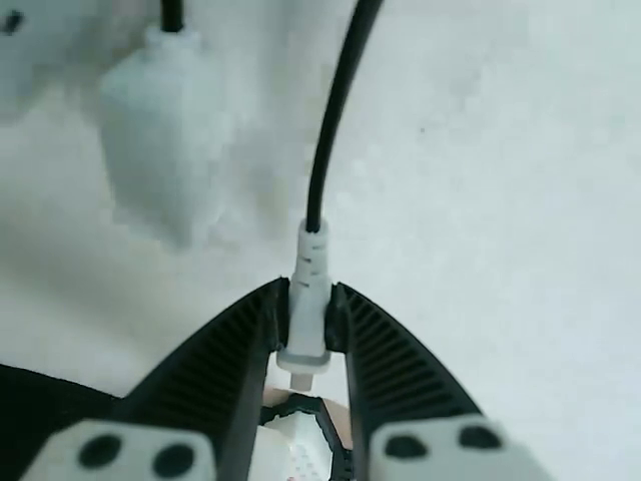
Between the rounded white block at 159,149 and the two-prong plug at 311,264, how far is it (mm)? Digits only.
50
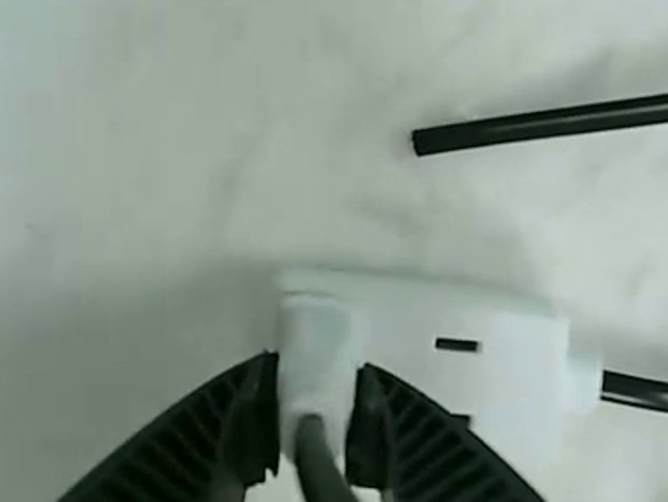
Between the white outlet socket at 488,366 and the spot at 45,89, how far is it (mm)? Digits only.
95
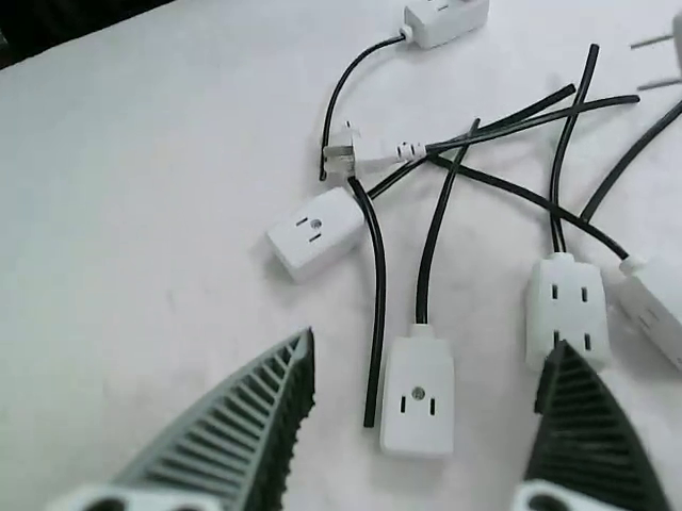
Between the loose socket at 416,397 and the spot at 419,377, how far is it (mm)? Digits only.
8
